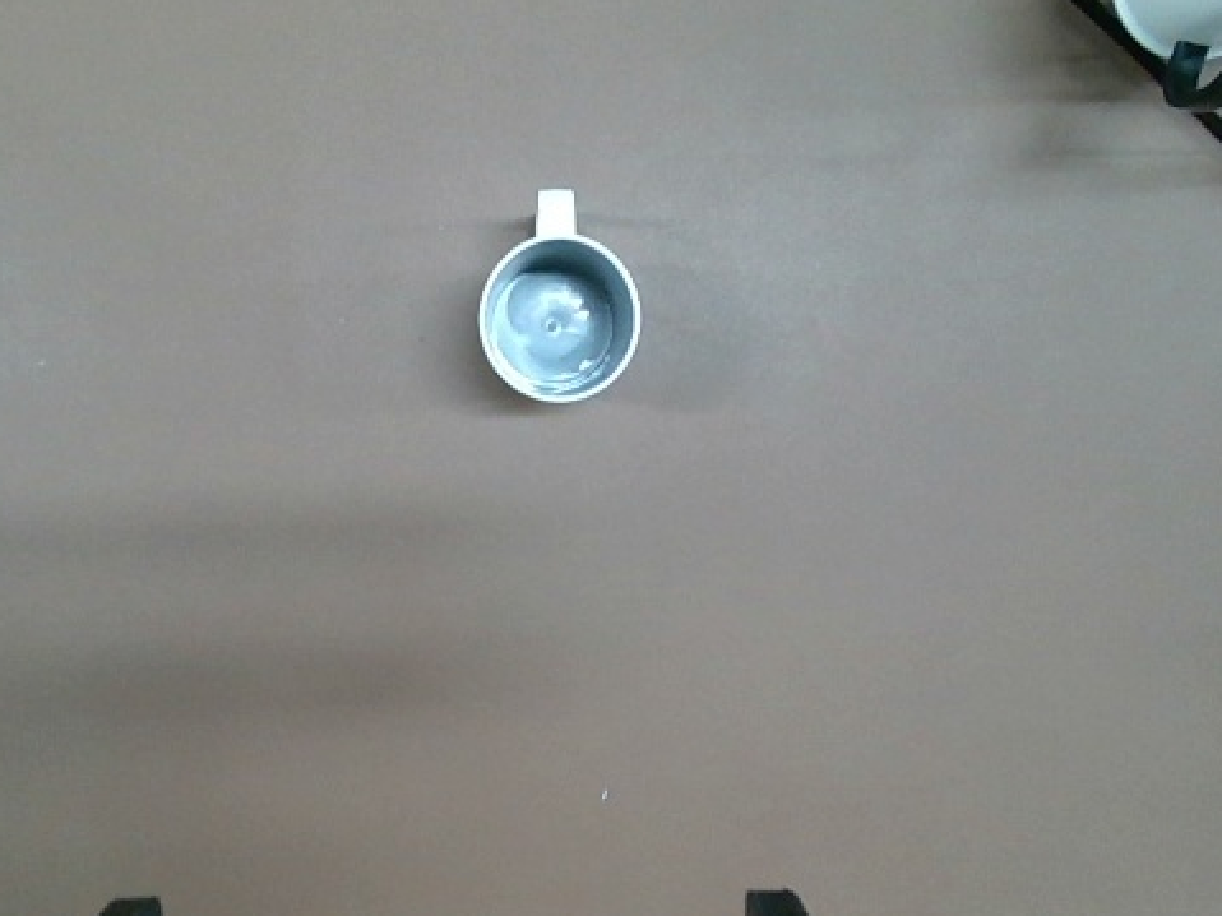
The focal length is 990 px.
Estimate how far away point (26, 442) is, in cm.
60.5
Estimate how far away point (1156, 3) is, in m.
0.48
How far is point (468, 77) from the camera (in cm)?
57.0
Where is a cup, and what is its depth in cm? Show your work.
Position in the image: (559, 310)
Edge pixels: (485, 352), (619, 258)
Apparent size = √((619 - 485)² + (352 - 258)²) = 164 px
True size ≈ 9.2 cm
Depth = focal length × true size / apparent size = 990 × 9.2 / 164 = 55.5 cm
